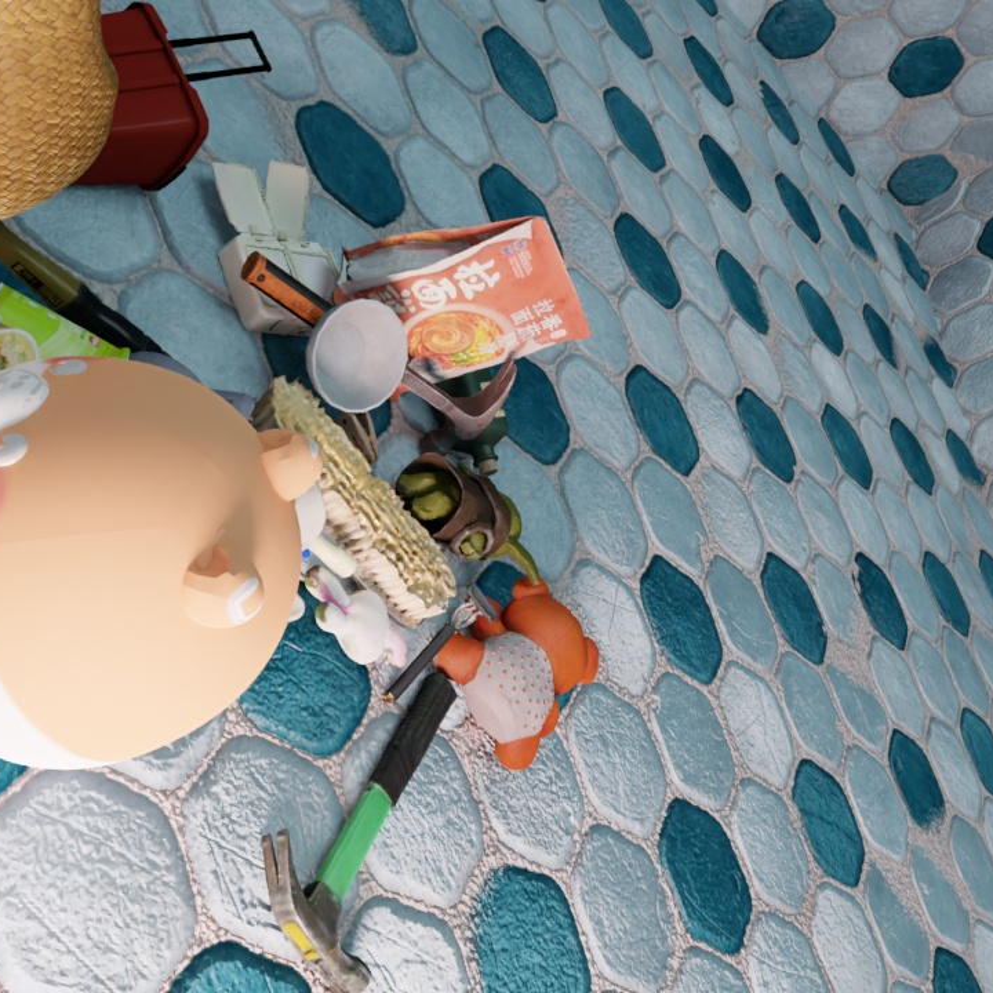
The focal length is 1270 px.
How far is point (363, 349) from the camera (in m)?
1.168
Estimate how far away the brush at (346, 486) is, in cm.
117.7
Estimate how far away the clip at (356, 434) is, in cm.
126.9
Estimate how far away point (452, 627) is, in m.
1.165
